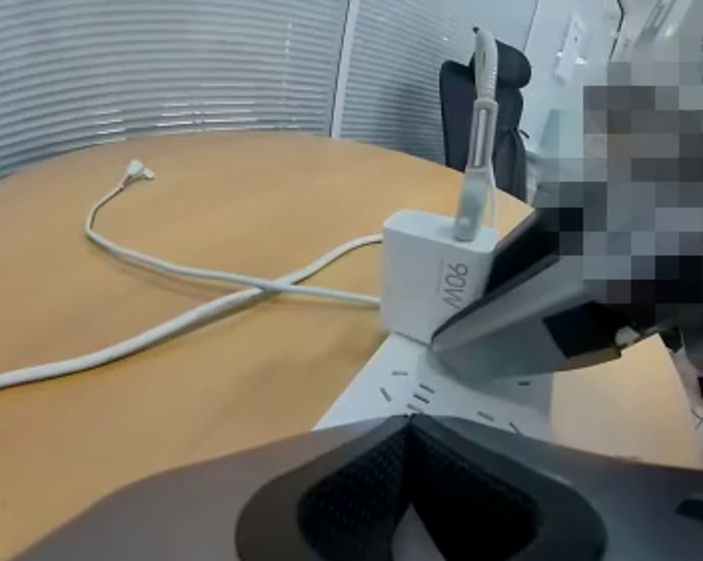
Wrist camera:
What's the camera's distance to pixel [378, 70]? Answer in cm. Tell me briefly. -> 85.1 centimetres.
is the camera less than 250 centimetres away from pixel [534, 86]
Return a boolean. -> true
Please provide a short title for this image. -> Robotic Gripper Handling a Charger
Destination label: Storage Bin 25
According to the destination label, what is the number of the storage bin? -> The storage bin is number 25.
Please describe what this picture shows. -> Gripper jaws are seen at a round wooden table with a white charger, a white power strip and pale cables, while a dark office chair and window blinds appear in the background.
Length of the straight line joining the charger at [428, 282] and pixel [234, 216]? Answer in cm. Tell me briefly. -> About 24.2 centimetres apart.
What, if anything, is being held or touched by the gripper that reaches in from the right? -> A white power adapter
